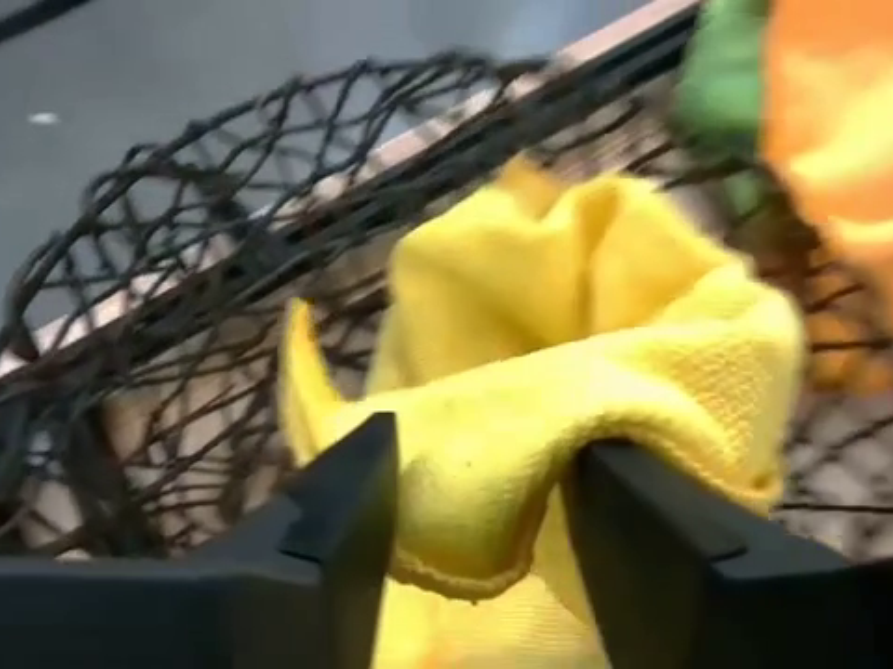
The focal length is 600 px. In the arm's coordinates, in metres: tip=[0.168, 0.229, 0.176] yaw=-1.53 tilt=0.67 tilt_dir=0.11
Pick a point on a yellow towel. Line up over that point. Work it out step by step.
Yellow towel: at (575, 398)
Where the gripper would land: (485, 444)
Gap right in the picture ≈ 0.013 m
Gap up in the picture ≈ 0.003 m
Picture right, in the arm's axes = (cos(yaw), sin(yaw)) = (cos(-1.53), sin(-1.53)) = (0.041, -0.999)
Picture up, in the arm's axes = (-sin(yaw), cos(yaw)) = (0.999, 0.041)
Move = gap right × picture right + gap up × picture up = 0.013 × (0.041, -0.999) + 0.003 × (0.999, 0.041) = (0.004, -0.013) m
New position = tip + move = (0.168, 0.229) + (0.004, -0.013) = (0.172, 0.216) m
Length of the move = √(0.004² + (-0.013)²) = 0.014 m
Already lined up (within 0.02 m)? 0.014 < 0.02, so yes
